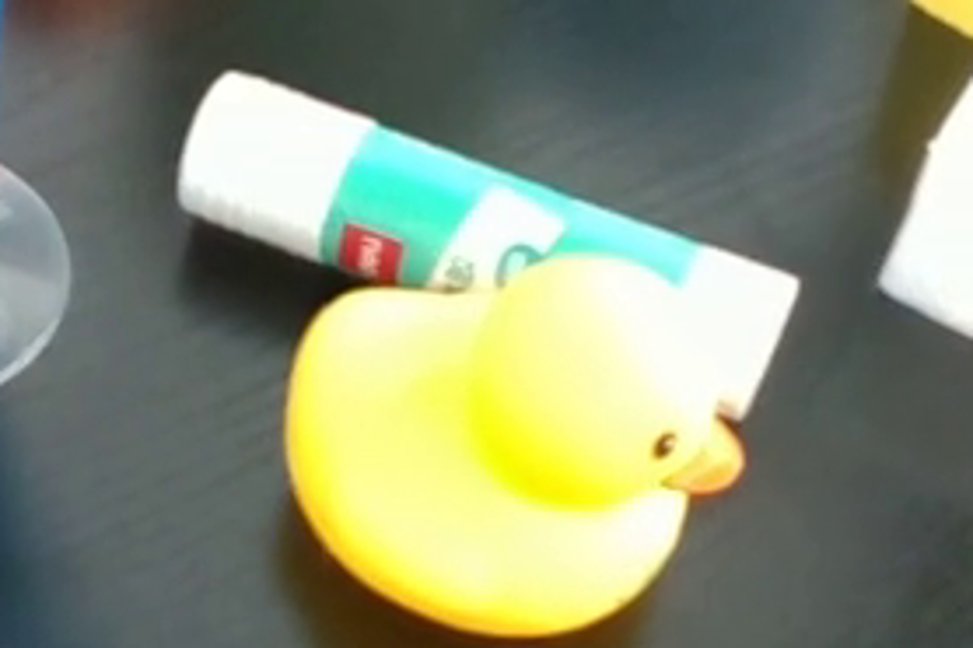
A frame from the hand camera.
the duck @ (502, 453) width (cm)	5.3
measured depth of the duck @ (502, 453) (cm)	24.8
